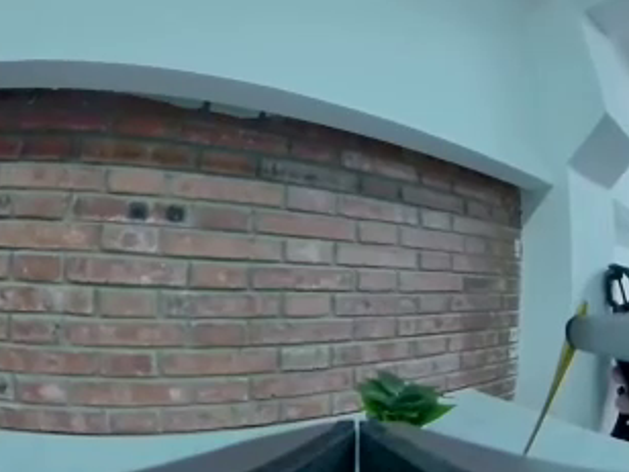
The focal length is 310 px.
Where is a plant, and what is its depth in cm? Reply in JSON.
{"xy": [399, 401], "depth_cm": 47.6}
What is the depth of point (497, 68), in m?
0.821
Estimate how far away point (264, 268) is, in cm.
62.4
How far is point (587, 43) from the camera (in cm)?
75.3
